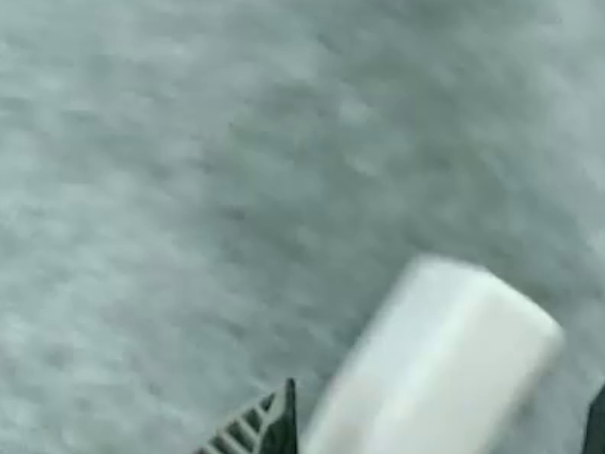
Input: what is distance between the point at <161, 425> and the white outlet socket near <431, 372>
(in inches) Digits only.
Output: 2
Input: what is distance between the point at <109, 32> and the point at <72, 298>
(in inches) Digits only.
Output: 2
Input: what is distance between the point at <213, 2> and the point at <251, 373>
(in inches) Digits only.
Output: 3
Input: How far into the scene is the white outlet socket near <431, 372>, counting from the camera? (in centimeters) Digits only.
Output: 12
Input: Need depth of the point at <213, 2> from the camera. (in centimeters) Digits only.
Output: 14
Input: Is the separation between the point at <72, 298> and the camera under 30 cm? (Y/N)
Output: Y
